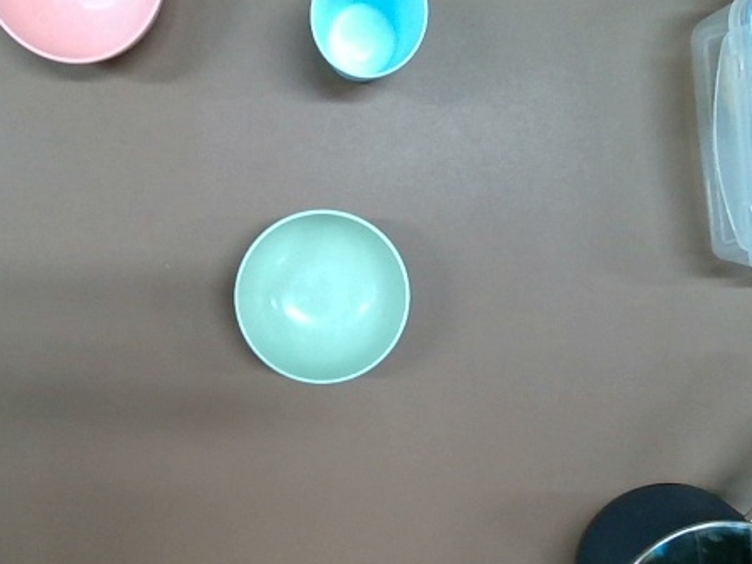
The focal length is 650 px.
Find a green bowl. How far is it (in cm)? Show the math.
Location: (323, 288)
Opposite edges: (234, 297), (409, 297)
Span in the image = 409 - 234 = 175 px
Physical span ≈ 13.9 cm
Depth = focal length × physical span / span in the image = 650 × 13.9 / 175 = 51.6 cm
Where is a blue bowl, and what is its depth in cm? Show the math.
Location: (367, 12)
Opposite edges: (312, 25), (426, 25)
Span in the image = 426 - 312 = 114 px
Physical span ≈ 8.3 cm
Depth = focal length × physical span / span in the image = 650 × 8.3 / 114 = 47.3 cm
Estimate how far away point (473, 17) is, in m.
0.50
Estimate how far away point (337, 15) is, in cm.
49.5
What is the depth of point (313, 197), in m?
0.54
